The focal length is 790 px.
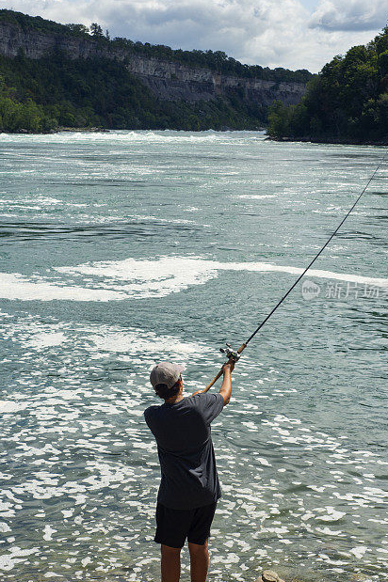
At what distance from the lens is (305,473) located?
6813mm

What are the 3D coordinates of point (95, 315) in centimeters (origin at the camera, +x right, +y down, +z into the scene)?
(-147, 37, 1189)

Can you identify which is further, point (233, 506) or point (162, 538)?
point (233, 506)

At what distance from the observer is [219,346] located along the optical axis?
10429mm

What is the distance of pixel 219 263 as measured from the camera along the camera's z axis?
16.4m

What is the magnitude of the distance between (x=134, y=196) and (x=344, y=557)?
83.7 feet

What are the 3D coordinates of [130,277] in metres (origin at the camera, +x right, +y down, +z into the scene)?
(-1.18, -0.25, 14.75)

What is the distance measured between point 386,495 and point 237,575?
1702 mm

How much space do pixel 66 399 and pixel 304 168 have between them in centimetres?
4320

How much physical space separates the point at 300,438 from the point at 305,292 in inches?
270

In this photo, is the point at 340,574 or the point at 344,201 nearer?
the point at 340,574

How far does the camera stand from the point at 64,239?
1925 centimetres

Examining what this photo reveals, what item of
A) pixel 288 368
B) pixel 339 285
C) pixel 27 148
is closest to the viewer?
pixel 288 368

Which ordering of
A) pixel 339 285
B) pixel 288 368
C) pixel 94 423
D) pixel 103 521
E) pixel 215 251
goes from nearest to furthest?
1. pixel 103 521
2. pixel 94 423
3. pixel 288 368
4. pixel 339 285
5. pixel 215 251

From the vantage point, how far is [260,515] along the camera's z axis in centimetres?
610

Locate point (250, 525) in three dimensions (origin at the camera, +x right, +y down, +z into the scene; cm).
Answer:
(43, 177, 598)

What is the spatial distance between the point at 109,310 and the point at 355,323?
3.73 metres

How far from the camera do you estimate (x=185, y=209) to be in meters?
26.5

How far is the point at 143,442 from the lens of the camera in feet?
24.5

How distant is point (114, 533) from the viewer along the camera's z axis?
5796 millimetres

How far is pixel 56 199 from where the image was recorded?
93.1ft

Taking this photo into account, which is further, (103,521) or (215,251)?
(215,251)

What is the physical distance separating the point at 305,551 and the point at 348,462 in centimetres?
157
